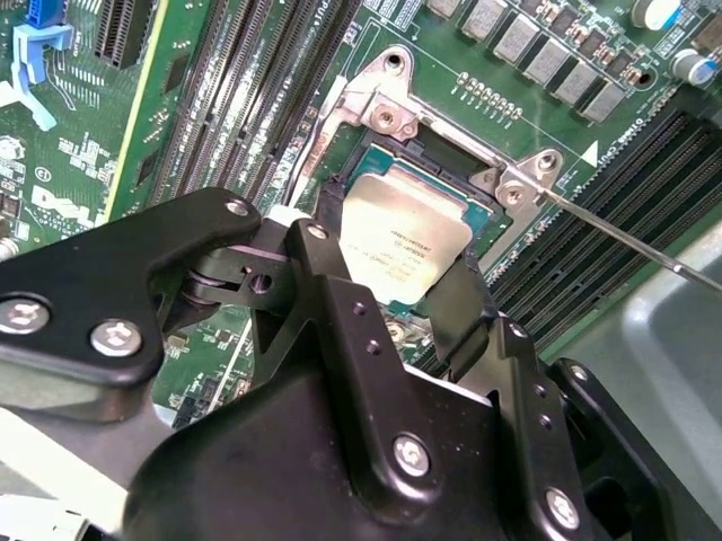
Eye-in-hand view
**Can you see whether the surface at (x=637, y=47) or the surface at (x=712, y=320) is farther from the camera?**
surface at (x=712, y=320)

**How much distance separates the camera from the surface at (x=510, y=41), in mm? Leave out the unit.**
112

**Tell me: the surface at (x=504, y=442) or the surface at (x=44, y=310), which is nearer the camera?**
surface at (x=44, y=310)

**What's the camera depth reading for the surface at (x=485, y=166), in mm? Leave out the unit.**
137

